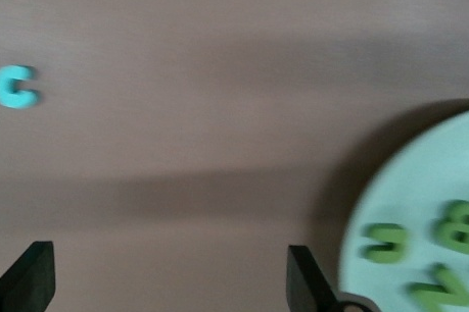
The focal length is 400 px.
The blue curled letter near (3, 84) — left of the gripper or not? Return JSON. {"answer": true}
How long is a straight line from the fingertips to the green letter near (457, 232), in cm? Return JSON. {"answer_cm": 19.2}
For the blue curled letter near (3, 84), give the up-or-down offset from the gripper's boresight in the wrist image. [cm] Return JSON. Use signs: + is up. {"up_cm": 7.4}
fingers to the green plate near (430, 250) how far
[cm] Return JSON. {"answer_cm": 18.1}
